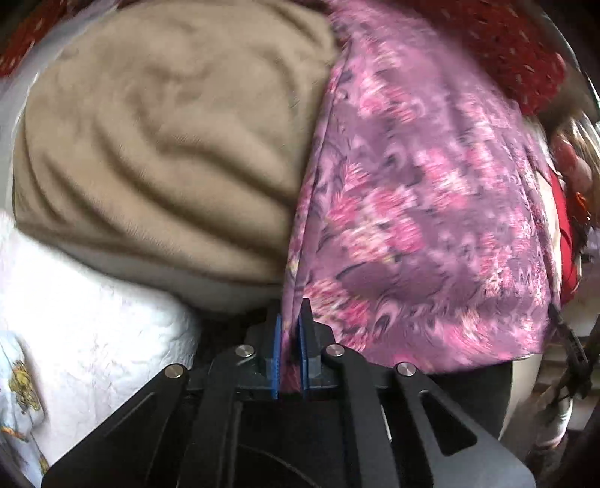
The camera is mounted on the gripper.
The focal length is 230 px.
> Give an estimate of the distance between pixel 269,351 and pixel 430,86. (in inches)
9.9
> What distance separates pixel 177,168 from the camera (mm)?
127
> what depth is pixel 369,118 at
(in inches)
5.7
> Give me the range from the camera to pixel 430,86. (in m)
0.153
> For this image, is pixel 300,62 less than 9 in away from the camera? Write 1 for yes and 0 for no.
1
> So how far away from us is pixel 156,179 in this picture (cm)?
12.5
